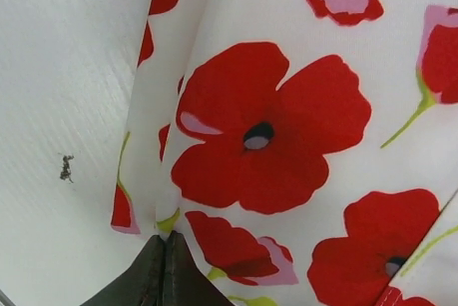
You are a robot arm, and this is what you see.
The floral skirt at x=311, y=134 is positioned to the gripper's right.
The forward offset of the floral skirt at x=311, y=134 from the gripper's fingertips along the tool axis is 0.020 meters.
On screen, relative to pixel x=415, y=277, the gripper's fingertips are higher.
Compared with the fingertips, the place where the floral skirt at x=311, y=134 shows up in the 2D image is higher.
